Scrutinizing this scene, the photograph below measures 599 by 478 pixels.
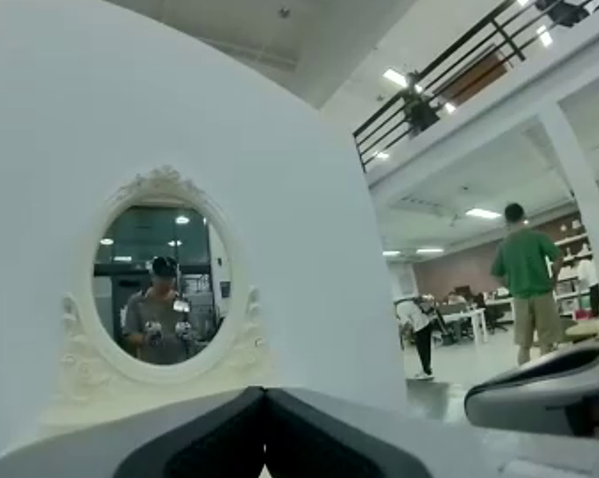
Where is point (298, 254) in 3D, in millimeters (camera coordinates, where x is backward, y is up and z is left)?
(-1071, -60, 3)

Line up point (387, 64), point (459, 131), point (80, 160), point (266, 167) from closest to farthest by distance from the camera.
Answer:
point (80, 160), point (266, 167), point (459, 131), point (387, 64)

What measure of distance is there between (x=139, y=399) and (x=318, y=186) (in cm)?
110.9

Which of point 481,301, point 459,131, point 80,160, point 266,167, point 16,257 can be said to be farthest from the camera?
point 481,301

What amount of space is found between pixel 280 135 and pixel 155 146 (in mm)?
592

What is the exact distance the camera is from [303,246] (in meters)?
1.10

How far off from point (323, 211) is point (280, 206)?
22.4cm

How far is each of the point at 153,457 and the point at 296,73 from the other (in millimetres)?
6046

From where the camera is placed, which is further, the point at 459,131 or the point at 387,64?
the point at 387,64

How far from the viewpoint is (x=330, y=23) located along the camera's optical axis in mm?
4025

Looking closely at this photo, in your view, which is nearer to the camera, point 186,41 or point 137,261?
point 137,261

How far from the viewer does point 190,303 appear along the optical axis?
0.81 metres

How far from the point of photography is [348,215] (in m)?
1.31

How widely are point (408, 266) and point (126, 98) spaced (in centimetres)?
590.7

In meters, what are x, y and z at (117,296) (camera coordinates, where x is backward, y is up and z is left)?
(-0.695, -0.173, 0.556)

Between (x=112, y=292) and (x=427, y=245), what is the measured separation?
235.43 inches

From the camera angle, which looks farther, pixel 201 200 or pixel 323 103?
pixel 323 103

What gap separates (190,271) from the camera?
84.9cm

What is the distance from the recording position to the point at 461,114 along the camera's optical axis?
2.58 meters

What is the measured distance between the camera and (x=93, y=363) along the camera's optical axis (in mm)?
565

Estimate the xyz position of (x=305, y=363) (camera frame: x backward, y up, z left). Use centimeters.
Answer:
(-92.7, -46.0, -3.1)

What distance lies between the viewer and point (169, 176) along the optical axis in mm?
836

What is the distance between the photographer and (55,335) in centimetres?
54.5
